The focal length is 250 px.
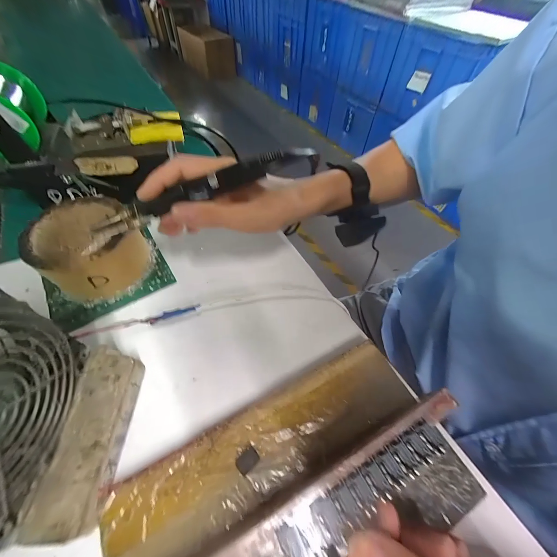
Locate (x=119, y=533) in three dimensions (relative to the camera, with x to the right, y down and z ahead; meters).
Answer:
(-0.100, 0.160, 0.155)

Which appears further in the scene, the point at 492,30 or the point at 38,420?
the point at 492,30

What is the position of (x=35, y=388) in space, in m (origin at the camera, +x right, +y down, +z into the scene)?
(-0.153, 0.070, 0.155)

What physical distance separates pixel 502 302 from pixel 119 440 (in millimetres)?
332

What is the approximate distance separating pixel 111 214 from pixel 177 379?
0.649ft

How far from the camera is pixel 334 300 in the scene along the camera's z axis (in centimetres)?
27.3

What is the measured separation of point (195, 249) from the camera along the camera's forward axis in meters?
0.301

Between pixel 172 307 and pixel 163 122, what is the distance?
0.252 meters

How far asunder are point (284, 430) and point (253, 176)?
0.205 meters

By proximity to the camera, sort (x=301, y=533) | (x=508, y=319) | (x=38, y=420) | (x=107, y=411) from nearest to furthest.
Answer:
(x=301, y=533)
(x=38, y=420)
(x=107, y=411)
(x=508, y=319)

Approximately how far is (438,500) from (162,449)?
0.661ft

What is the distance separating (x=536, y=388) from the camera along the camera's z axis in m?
0.198

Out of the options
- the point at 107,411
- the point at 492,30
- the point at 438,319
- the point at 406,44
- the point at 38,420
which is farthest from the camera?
the point at 492,30

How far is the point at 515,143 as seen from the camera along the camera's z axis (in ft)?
0.544

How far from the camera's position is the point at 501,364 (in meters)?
0.221

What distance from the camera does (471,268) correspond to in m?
0.236

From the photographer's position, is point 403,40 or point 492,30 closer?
point 403,40

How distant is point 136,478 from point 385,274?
4.472 ft

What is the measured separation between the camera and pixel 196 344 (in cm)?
24.5

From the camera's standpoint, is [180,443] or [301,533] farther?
[180,443]

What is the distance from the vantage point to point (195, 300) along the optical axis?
26.3cm

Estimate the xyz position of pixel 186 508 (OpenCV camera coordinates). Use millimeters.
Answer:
(-61, 152, 163)

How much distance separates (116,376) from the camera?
200 mm
